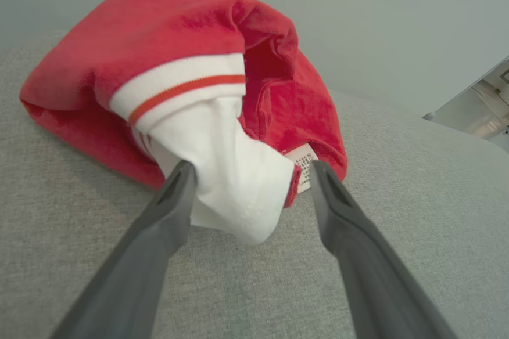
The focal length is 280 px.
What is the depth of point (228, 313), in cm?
13.8
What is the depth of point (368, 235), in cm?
7.3
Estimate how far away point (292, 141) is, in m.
0.213
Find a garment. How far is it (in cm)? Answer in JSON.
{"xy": [176, 79], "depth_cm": 10.3}
